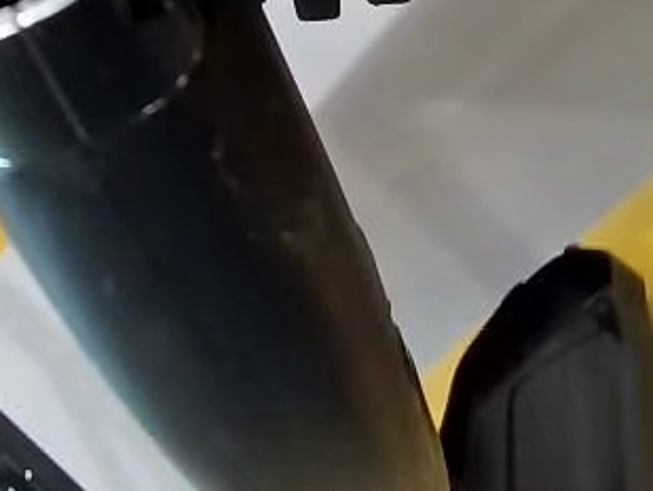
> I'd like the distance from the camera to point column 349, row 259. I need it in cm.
Its depth is about 8.6 centimeters.
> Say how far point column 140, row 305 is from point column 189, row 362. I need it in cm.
Close to 1.0 centimeters.
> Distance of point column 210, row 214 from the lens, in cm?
Around 7.0 centimeters.
